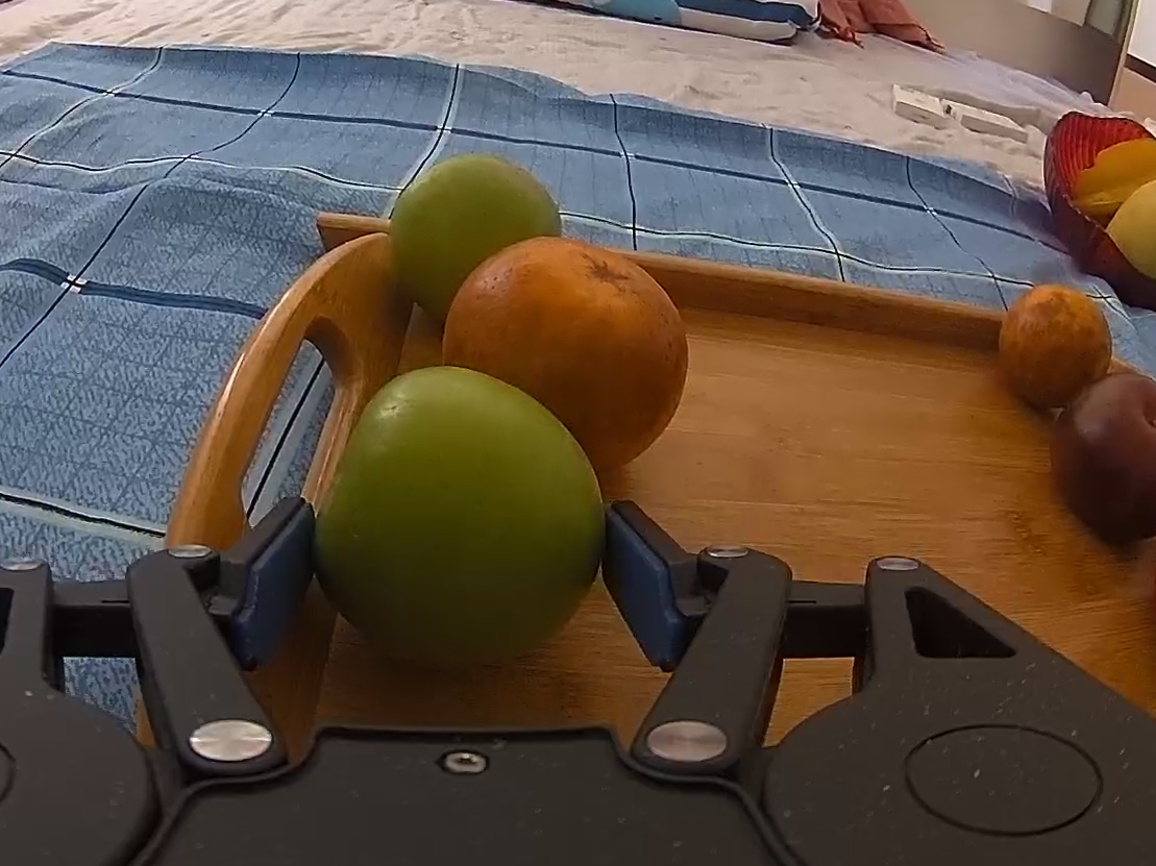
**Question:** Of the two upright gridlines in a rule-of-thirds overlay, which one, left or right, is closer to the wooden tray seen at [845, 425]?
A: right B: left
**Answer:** A

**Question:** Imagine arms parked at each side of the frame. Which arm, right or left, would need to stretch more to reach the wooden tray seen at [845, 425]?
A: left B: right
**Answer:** A

